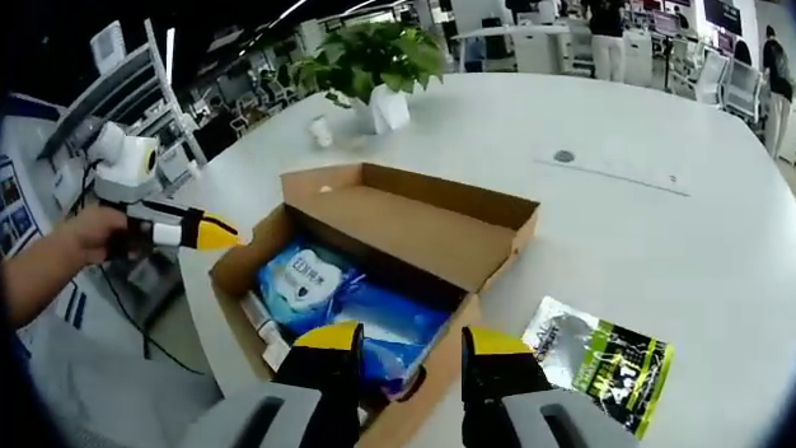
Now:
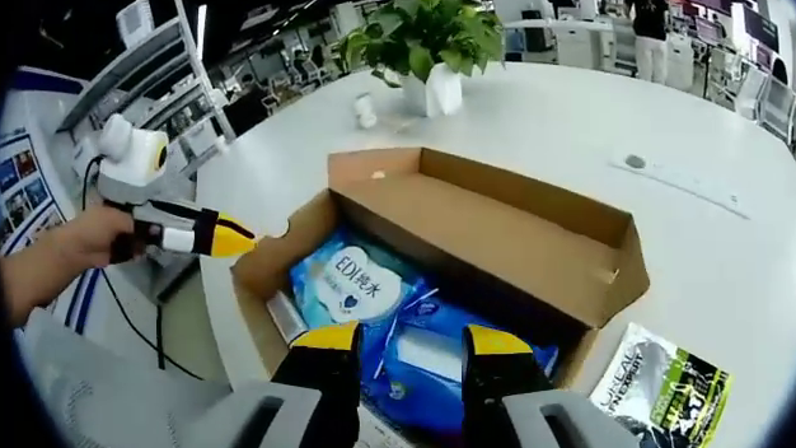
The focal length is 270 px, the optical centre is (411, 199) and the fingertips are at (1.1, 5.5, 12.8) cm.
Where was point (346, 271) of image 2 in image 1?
[300, 269]
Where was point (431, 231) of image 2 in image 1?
[365, 232]
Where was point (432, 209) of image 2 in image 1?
[365, 214]
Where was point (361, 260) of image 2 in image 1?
[311, 259]
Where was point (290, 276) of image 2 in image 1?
[258, 278]
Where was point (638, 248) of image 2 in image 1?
[533, 227]
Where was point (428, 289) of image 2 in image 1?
[357, 275]
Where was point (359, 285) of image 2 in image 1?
[309, 279]
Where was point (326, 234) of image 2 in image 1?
[285, 241]
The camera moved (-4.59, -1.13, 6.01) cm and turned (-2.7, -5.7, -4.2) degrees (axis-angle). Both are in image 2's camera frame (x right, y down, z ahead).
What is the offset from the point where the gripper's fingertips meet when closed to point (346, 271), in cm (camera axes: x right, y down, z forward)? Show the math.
Same point in image 1: (300, 269)
Lens distortion: too large to triangulate
Estimated depth ≈ 26.8 cm
Right of the camera ≈ -6.7 cm
Down from the camera ≈ 7.5 cm
Offset = (right, down, depth) − fingertips = (-6.7, 7.5, 26.8) − (1.1, 5.5, 12.8) = (-7.8, 2.0, 14.0) cm
Between the fingers? no
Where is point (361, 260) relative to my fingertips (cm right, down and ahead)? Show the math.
Same point in image 1: (311, 259)
Lens distortion: too large to triangulate
Estimated depth ≈ 27.4 cm
Right of the camera ≈ -5.2 cm
Down from the camera ≈ 6.3 cm
Offset = (right, down, depth) − fingertips = (-5.2, 6.3, 27.4) − (1.1, 5.5, 12.8) = (-6.3, 0.8, 14.6) cm
Between the fingers? no
